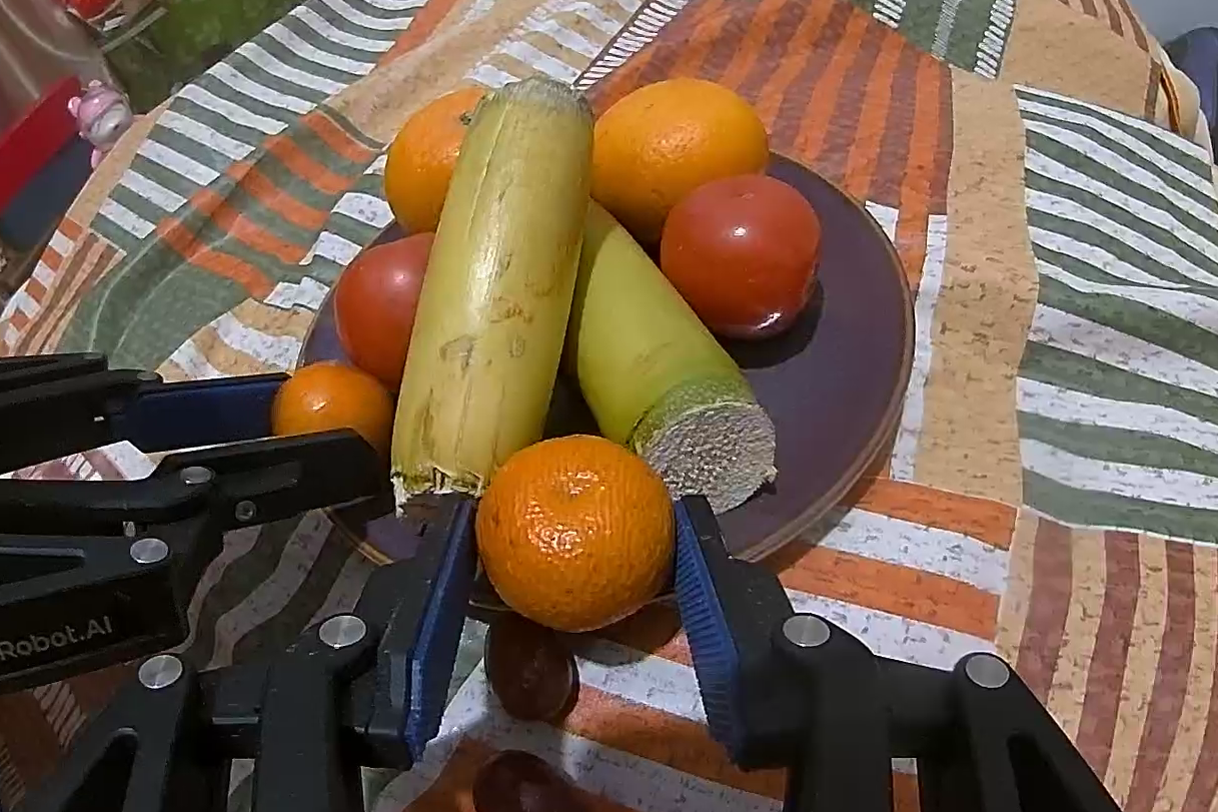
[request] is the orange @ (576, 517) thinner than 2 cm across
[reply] no
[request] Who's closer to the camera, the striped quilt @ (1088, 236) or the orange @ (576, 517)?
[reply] the orange
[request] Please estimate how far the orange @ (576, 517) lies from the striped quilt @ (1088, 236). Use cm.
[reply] 21.9 cm
